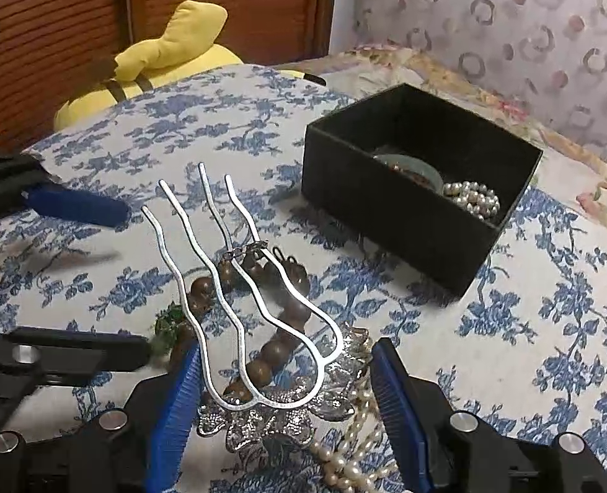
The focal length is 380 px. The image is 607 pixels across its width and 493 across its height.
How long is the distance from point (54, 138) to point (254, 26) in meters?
0.944

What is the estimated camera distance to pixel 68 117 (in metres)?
0.524

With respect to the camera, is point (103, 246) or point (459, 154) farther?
point (459, 154)

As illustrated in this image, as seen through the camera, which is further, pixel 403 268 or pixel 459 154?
pixel 459 154

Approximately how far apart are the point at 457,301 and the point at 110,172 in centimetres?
26.9

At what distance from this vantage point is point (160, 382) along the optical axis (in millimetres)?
90

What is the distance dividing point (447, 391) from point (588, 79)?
2.038m

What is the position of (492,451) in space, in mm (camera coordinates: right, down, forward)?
(39, 41, 63)

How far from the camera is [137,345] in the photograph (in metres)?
0.126

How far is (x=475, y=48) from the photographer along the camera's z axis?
1711 millimetres

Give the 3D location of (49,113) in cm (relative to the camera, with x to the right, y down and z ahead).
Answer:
(-59.0, -31.7, 71.3)

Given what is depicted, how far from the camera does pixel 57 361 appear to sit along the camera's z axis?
104mm

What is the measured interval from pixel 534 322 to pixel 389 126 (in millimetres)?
191

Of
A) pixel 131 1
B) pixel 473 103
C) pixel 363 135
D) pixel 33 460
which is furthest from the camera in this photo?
pixel 473 103

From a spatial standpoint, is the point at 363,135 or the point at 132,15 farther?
the point at 132,15

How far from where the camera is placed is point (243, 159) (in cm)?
29.5

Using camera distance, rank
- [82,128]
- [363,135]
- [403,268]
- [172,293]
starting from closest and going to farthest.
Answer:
[172,293]
[403,268]
[363,135]
[82,128]

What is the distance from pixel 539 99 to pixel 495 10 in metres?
0.517

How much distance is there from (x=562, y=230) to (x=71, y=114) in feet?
2.238

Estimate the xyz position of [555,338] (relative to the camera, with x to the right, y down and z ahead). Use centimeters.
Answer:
(15.6, 5.6, 19.4)

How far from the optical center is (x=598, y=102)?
1409 millimetres

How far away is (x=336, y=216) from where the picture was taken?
25.0cm

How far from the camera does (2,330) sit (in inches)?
6.64
